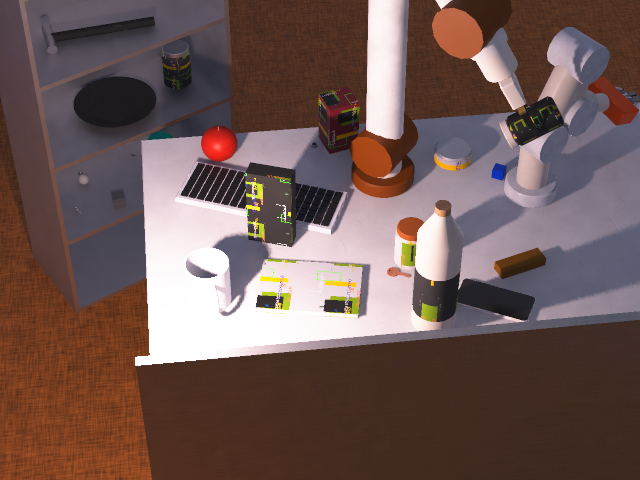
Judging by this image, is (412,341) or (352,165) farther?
(352,165)

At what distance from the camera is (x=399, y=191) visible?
293.7cm

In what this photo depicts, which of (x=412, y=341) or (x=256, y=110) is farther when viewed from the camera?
(x=256, y=110)

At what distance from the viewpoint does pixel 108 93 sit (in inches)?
150.62

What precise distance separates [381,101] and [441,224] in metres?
0.424

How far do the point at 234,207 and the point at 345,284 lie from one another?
0.332m

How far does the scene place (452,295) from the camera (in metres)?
2.585

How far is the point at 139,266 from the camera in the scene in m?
4.099

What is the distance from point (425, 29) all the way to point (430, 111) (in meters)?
0.496

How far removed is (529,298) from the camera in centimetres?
271.2

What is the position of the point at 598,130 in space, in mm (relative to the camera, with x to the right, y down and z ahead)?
(651, -256, 3114)

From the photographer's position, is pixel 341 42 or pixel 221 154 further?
pixel 341 42

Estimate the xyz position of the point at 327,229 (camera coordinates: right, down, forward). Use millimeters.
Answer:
(16, -22, 2850)

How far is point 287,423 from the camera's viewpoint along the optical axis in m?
2.433

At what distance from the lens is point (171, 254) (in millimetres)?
2814

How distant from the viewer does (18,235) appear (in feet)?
13.834

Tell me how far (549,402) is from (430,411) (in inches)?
8.89

